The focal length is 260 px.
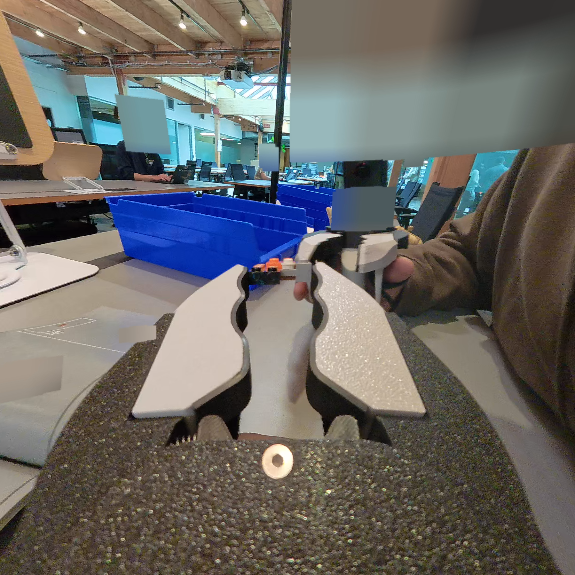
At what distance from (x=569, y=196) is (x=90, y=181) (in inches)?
87.61

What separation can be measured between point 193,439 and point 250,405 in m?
0.15

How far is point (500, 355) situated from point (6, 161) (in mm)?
686

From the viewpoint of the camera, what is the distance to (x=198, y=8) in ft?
13.56

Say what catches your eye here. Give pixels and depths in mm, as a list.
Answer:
- blue bin [205, 234]: 369 mm
- white monitor stand [23, 271]: 359 mm
- grey table [282, 361]: 254 mm

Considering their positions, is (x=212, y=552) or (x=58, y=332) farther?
(x=58, y=332)

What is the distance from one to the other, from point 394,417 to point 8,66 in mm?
610

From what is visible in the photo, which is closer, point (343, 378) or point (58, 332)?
point (343, 378)

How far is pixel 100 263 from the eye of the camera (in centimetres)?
42.3

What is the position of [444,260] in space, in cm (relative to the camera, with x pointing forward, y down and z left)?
(36.2, -3.7, -21.5)

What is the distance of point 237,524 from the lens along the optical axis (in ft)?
0.14

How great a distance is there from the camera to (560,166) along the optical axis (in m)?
0.23

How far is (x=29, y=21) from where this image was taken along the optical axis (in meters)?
4.43

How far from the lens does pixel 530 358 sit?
0.834 ft

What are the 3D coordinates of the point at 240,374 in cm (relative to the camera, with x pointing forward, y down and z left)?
(7.1, 2.4, 1.3)

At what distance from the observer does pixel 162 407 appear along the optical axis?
2.46 inches

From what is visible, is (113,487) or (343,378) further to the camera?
(343,378)

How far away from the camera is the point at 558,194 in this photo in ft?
0.73
